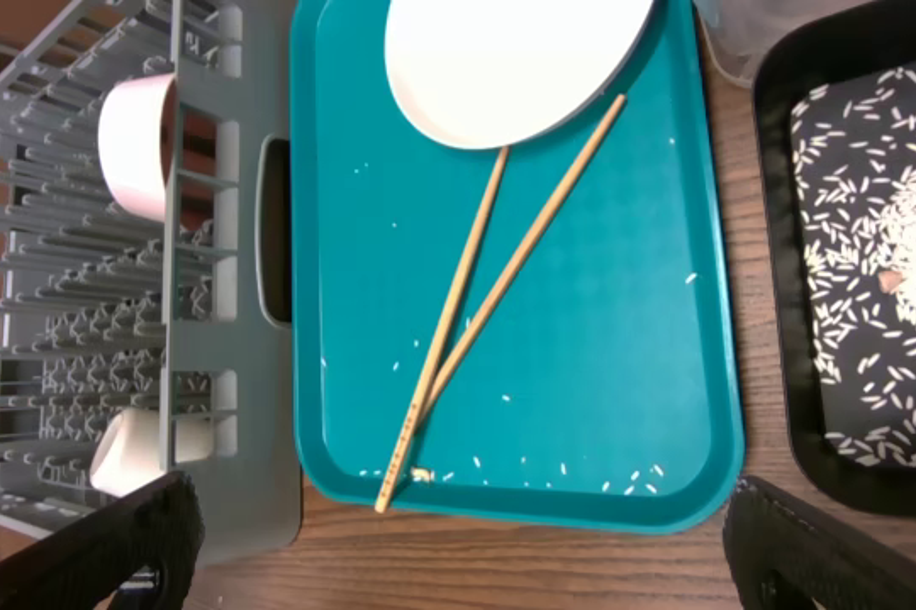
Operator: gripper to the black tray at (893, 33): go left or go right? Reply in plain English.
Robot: The lateral correction needed for the black tray at (893, 33) is to the right.
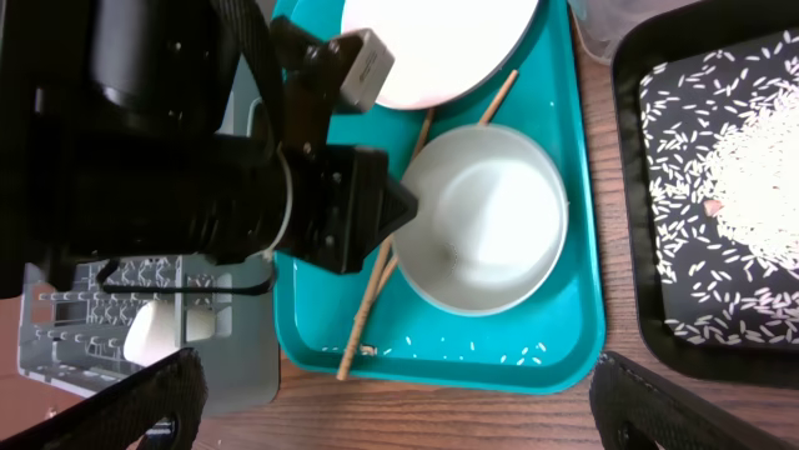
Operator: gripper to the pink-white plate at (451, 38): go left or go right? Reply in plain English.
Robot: The lateral correction needed for the pink-white plate at (451, 38) is to the right.
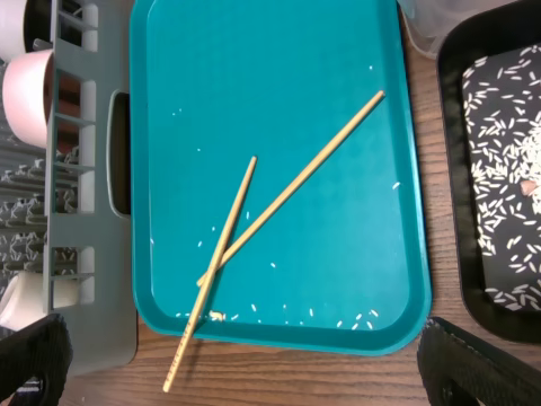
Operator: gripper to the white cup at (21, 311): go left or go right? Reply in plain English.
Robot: The lateral correction needed for the white cup at (21, 311) is to the left.
